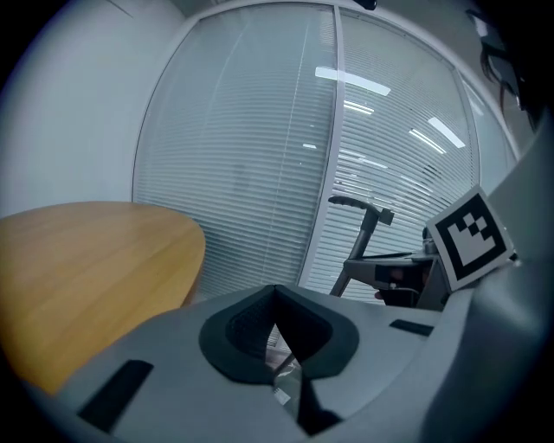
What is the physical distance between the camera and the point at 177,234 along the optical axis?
28.2cm

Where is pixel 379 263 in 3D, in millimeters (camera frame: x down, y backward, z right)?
(48, -124, 121)

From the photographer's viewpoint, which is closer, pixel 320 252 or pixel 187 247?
pixel 187 247

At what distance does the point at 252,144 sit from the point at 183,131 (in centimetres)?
36.6

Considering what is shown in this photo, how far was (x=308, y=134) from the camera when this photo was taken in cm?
41.8

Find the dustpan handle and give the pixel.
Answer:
(364, 235)

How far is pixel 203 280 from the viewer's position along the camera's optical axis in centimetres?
62.5

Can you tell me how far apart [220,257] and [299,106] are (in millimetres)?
715

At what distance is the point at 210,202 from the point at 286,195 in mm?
316

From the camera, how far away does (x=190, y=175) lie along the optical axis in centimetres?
50.8

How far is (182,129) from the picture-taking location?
466mm

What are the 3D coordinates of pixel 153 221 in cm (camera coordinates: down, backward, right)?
(-0.1, -32.0, -36.9)

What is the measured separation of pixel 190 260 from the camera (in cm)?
20.4

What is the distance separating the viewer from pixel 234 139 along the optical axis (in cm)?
45.5

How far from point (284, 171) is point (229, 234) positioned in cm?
33.7

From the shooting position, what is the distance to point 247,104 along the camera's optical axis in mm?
417

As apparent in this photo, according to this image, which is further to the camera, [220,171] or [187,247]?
[220,171]

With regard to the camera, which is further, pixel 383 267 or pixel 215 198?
pixel 215 198
